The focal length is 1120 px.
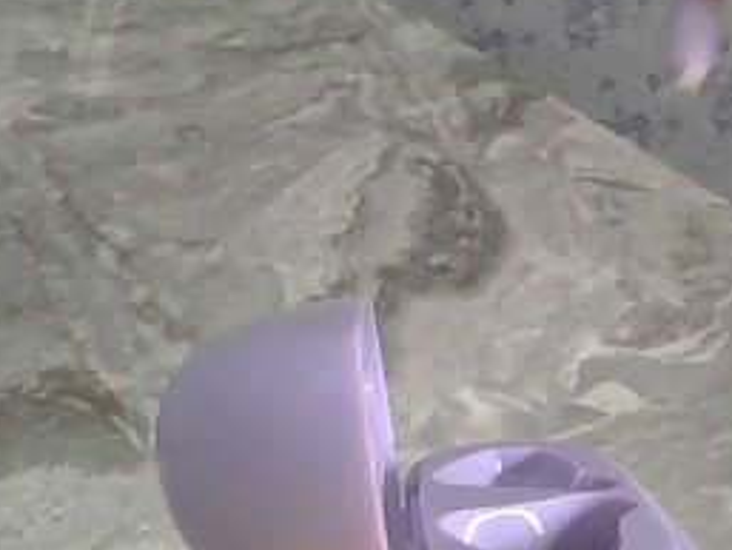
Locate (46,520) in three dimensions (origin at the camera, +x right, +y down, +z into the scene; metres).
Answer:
(-0.098, 0.077, 0.368)

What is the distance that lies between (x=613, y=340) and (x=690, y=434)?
2.39 inches

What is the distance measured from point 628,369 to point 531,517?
44.3 centimetres

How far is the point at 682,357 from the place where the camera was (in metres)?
0.53

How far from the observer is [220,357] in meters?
0.08

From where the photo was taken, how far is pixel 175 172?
0.52m

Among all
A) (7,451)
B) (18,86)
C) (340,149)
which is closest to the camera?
(7,451)

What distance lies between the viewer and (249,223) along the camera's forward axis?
511 mm

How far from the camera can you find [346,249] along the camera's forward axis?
516 millimetres

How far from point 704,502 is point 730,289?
0.17 meters

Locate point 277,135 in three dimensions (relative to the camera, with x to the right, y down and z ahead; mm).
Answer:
(-42, -69, 571)

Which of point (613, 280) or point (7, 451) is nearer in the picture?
point (7, 451)

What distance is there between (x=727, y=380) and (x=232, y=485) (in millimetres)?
485

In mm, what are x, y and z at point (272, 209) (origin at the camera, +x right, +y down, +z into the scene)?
(-41, -30, 523)

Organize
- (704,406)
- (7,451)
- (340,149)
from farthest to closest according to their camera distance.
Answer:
1. (340,149)
2. (704,406)
3. (7,451)

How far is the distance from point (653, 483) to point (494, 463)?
39.1cm

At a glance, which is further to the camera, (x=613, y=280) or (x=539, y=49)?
(x=539, y=49)

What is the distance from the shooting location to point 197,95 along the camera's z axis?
577 millimetres

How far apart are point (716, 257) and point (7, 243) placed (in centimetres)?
36.5

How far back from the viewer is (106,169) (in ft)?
1.68

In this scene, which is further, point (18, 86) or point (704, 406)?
point (18, 86)

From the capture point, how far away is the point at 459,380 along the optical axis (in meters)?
0.47

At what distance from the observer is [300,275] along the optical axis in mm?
493
